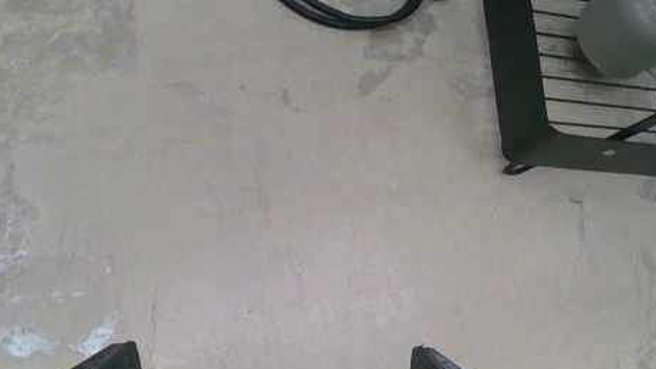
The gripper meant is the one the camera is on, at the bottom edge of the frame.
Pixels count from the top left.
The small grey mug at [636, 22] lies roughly 0.407 metres from the fingertips.
